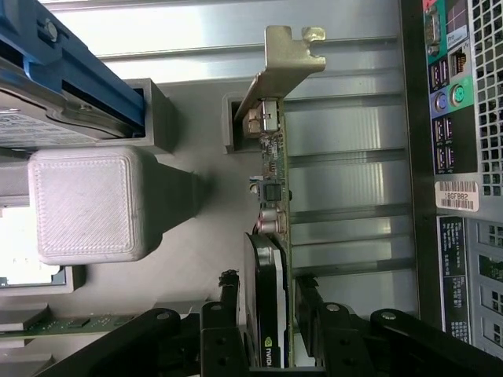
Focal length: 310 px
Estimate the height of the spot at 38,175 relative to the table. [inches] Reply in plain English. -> Its height is 6 inches.
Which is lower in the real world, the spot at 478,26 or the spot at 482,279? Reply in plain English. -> The spot at 482,279 is lower.
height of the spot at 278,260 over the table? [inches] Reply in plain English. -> It's 3 inches up.
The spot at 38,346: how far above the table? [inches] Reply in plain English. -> It's 0 inches up.
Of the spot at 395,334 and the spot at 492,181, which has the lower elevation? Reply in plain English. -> The spot at 492,181 is lower.
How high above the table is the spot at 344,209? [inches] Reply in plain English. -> Its height is 0 inches.
